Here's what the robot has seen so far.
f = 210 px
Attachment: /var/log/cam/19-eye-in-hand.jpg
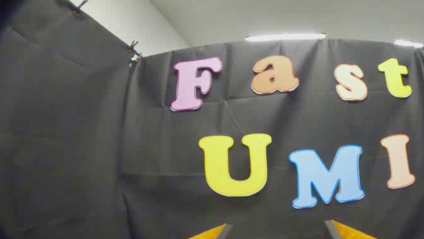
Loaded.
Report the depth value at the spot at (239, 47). 119.1cm
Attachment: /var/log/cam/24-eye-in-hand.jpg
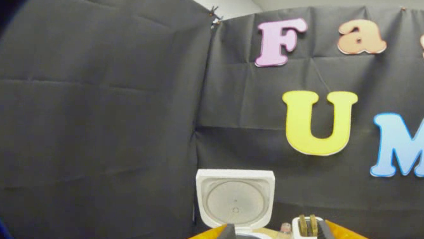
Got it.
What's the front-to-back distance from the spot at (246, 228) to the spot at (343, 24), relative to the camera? 16.2cm
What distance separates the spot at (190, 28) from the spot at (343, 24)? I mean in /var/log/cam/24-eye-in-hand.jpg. 93.2cm
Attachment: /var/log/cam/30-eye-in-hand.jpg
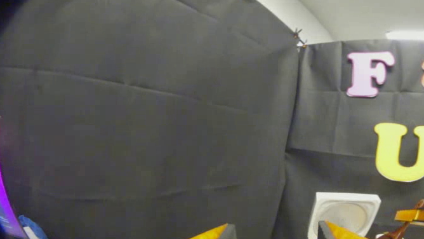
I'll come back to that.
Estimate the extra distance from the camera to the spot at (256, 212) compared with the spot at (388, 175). 32.6cm
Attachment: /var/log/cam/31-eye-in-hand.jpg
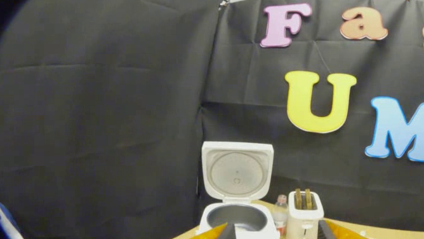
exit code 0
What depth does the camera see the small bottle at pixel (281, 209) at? 69.0cm
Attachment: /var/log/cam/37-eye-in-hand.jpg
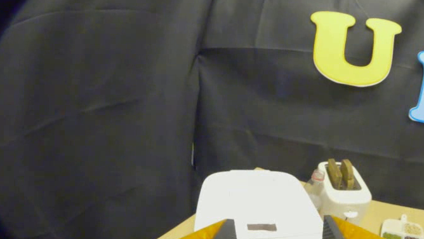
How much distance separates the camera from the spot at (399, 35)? 45.1cm
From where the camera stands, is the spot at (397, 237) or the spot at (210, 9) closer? the spot at (397, 237)
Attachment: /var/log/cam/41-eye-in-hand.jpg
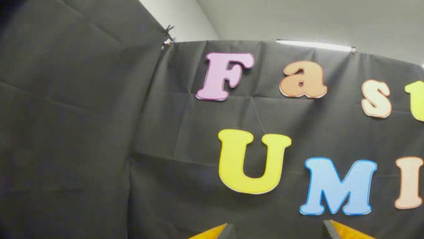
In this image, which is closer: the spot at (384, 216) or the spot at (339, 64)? the spot at (384, 216)
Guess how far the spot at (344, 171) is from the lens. 77.2cm
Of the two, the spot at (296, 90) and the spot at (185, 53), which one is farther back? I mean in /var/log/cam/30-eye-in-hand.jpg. the spot at (296, 90)
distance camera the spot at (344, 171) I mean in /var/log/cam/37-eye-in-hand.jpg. 48.7cm
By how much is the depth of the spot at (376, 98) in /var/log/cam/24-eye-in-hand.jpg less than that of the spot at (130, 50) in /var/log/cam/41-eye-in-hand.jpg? 44.2cm
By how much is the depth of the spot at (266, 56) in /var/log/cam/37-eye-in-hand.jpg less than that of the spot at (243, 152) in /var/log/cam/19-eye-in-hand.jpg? 17.2cm
